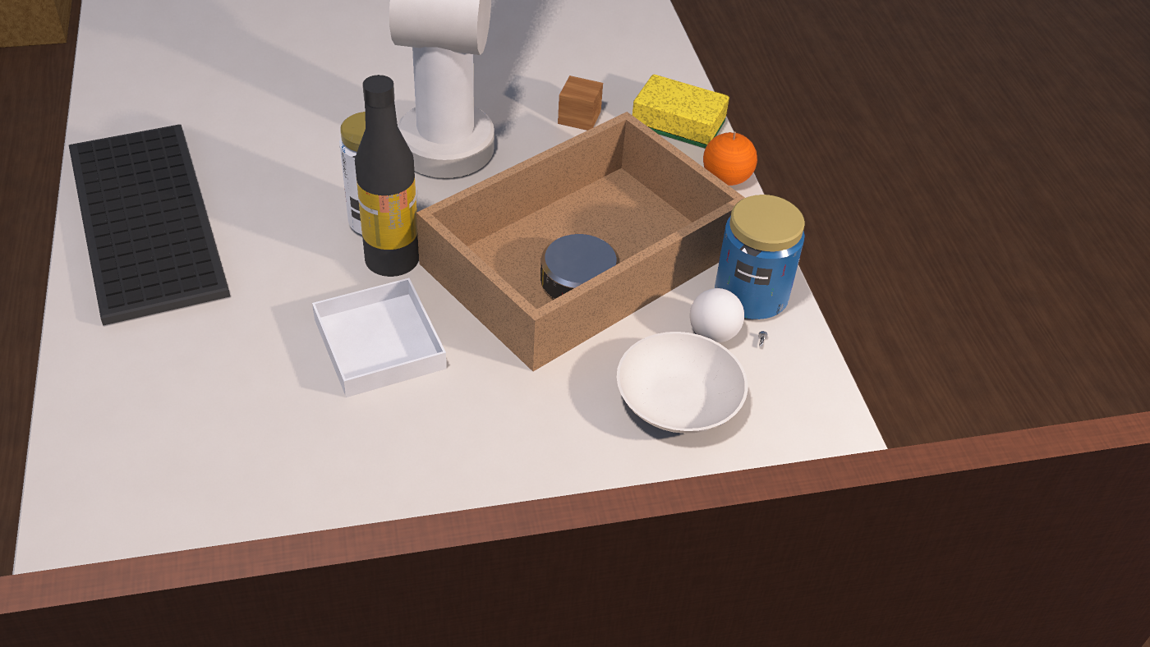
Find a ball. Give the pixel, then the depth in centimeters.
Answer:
[717, 314], 124.0 centimeters

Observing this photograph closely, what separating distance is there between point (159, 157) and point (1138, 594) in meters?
1.122

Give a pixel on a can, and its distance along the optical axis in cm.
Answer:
[574, 262], 130.0 cm

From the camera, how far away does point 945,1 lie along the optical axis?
11.291 feet

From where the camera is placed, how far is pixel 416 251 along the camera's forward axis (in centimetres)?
132.8

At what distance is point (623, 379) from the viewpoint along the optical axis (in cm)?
120.6

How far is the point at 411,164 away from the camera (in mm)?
1242

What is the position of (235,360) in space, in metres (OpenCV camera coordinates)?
(-0.344, 0.037, 1.231)

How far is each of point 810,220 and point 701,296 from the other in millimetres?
1564

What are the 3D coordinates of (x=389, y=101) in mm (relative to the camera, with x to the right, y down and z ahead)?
(-180, -216, 1182)

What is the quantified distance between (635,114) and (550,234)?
0.234m

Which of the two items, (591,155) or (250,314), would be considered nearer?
(250,314)

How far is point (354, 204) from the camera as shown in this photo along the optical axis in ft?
4.371

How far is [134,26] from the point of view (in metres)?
1.631

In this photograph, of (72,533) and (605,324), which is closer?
(72,533)

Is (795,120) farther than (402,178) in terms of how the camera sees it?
Yes

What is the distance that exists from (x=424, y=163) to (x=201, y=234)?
26.7 cm

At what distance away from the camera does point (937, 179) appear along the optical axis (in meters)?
2.881

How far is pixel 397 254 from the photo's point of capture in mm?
1304
